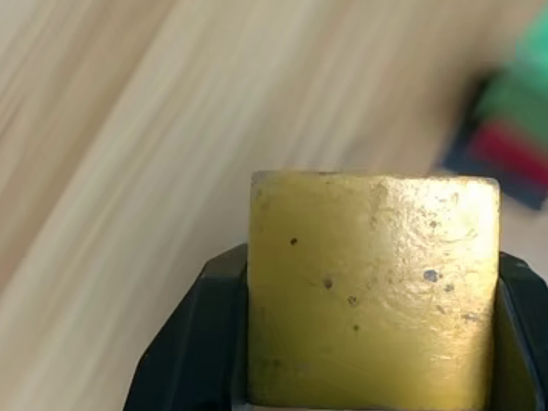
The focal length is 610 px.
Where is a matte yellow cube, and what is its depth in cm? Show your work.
Pixel: (372, 270)
Endpoints: (249, 287), (492, 297)
Span in pixels = √((492 - 249)² + (297 - 287)²) = 243 px
Real span ≈ 4.0 cm
Depth = focal length × real span / span in pixels = 610 × 4.0 / 243 = 10.0 cm
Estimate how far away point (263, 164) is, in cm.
24.8
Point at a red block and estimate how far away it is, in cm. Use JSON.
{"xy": [501, 144], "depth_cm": 22.6}
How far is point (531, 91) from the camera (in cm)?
18.3
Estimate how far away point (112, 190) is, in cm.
24.8
